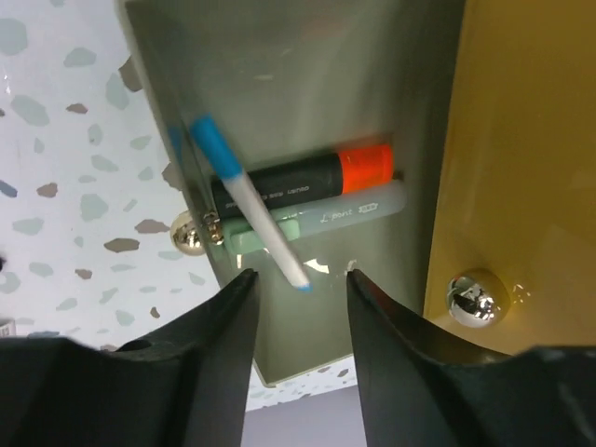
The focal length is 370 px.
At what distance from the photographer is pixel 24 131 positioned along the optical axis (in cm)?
17.5

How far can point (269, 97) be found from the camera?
0.648ft

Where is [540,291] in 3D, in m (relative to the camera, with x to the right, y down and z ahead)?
(0.077, 0.020, 0.118)

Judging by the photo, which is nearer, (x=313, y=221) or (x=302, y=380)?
(x=313, y=221)

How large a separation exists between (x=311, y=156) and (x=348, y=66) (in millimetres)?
53

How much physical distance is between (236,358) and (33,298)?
0.214 meters

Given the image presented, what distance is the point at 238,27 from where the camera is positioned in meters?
0.171

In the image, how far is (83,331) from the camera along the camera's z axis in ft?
0.899

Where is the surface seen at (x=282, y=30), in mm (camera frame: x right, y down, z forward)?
(-11, -98, 178)

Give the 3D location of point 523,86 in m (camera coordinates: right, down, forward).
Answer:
(0.059, -0.039, 0.097)

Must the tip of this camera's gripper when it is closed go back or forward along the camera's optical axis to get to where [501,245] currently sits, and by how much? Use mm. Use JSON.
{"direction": "back", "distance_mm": 20}

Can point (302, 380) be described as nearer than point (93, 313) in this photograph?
No

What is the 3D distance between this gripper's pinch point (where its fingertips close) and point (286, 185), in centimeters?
6.9

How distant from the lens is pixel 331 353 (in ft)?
0.779

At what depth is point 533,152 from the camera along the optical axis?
10.3cm

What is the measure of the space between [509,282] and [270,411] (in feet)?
1.518

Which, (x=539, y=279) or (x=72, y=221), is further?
(x=72, y=221)

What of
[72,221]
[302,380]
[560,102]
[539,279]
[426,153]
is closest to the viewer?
[560,102]

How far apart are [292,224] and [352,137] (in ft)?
0.210

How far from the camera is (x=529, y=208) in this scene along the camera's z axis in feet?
0.365

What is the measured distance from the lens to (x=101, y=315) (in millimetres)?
269

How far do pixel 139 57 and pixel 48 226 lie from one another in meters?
0.167

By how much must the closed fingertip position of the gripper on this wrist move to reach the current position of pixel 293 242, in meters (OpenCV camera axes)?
(-0.006, -0.009, 0.089)

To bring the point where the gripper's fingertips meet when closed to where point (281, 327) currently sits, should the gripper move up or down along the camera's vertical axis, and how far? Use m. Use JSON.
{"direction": "down", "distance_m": 0.046}

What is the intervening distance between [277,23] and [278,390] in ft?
1.329

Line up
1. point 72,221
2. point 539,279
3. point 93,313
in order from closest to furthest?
1. point 539,279
2. point 72,221
3. point 93,313

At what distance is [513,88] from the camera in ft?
0.332
